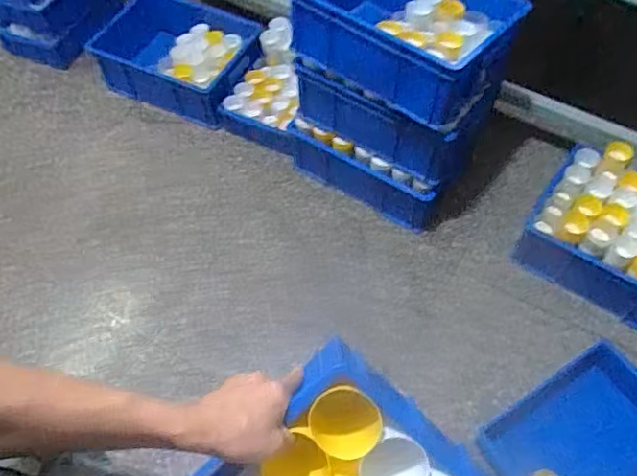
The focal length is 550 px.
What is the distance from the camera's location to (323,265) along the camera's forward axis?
1490 mm

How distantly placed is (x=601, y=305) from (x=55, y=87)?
72.51 inches

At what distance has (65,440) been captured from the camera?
0.375 m

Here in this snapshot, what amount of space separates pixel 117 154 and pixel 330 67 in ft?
2.430

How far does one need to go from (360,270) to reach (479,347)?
36.9 centimetres

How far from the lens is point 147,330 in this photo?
139.7 cm

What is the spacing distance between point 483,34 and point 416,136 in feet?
0.955

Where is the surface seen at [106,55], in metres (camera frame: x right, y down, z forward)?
(-0.662, -0.570, 1.791)

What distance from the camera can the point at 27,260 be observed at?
5.065ft

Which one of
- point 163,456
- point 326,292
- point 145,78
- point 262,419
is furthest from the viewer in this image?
point 145,78

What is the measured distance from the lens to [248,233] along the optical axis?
154.6cm

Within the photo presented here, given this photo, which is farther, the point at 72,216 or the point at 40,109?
the point at 40,109

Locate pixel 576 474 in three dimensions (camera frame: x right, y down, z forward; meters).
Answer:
(0.569, 0.523, 1.169)

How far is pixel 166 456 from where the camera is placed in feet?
2.713

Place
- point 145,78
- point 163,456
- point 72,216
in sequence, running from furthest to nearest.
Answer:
point 145,78
point 72,216
point 163,456

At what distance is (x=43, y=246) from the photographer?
1559 mm

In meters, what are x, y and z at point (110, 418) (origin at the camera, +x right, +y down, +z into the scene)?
(-0.145, 0.127, 0.381)

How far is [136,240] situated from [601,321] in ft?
4.250

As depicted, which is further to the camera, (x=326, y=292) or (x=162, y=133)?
(x=162, y=133)

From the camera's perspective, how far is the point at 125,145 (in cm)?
174.7

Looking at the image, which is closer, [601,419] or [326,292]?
[601,419]

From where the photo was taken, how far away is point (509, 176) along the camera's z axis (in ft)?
5.619

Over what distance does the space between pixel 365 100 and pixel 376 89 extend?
1.69 inches
